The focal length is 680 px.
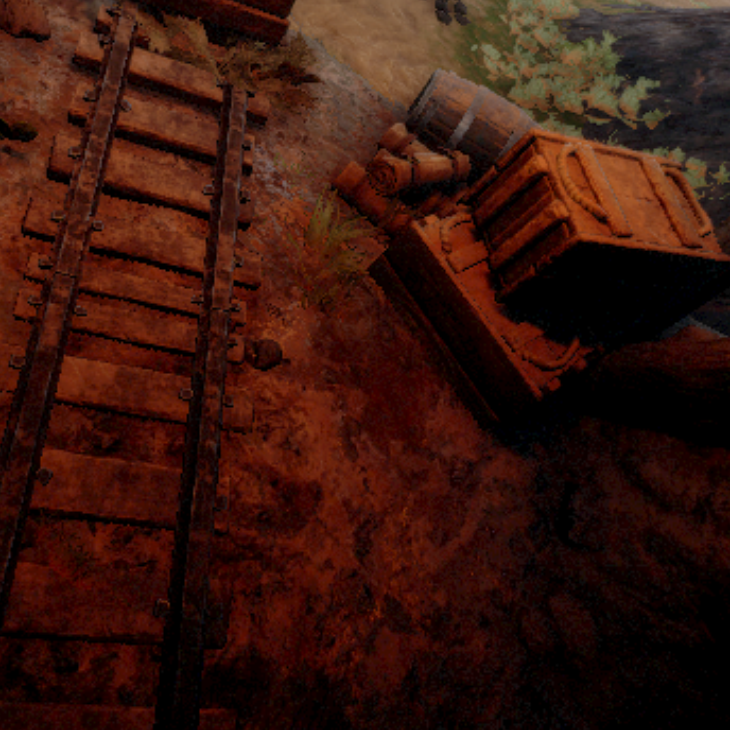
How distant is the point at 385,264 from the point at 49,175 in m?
1.83

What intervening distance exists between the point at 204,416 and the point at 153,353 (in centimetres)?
41

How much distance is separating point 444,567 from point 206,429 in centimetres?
129

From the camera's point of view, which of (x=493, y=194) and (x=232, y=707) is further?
(x=493, y=194)

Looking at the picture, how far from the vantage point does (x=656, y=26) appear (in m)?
6.94

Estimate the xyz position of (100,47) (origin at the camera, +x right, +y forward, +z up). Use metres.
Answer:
(-1.50, 3.49, 1.80)

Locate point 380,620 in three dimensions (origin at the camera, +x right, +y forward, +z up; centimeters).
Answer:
(4, 314, -105)

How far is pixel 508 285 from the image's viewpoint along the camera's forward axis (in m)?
3.44

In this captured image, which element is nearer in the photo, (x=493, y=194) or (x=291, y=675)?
(x=291, y=675)

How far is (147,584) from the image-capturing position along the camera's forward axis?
2662 millimetres

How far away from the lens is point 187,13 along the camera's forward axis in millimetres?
3692

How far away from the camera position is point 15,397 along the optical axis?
2.62 m

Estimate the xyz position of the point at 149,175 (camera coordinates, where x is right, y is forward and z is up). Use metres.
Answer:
(-1.13, 3.34, 0.99)

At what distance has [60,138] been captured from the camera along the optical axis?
3154mm

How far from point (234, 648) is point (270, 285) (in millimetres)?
1671

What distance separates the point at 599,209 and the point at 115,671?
2726mm

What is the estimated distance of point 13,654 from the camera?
243 cm

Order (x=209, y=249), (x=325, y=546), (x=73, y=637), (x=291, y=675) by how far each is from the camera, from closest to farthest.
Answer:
(x=73, y=637) → (x=291, y=675) → (x=325, y=546) → (x=209, y=249)

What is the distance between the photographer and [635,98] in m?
6.06

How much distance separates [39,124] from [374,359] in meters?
2.17

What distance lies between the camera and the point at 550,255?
3.21 m

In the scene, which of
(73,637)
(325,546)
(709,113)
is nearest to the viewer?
(73,637)

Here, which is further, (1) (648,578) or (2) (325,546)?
(1) (648,578)
